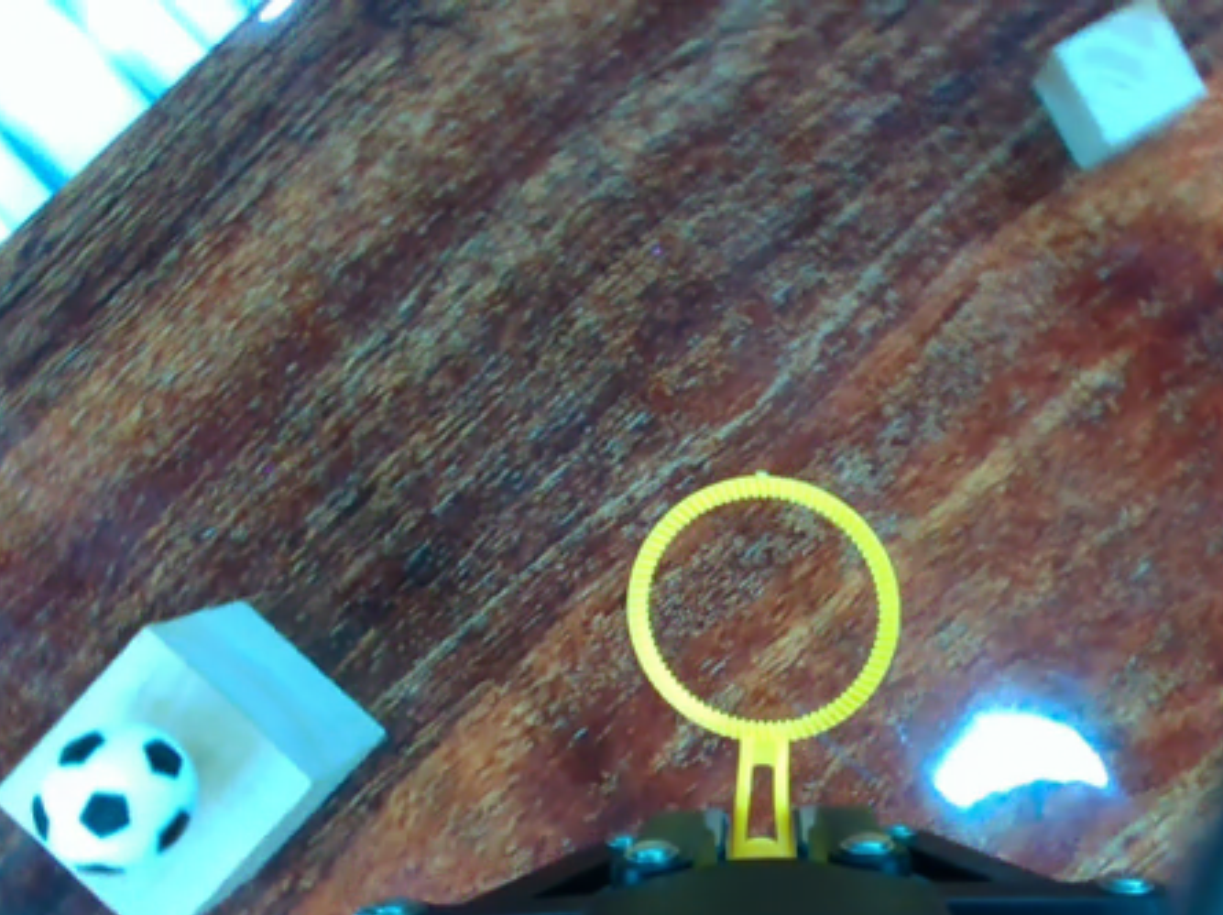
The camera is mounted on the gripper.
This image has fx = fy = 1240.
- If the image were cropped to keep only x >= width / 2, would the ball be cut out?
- yes
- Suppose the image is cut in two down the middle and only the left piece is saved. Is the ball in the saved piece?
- yes
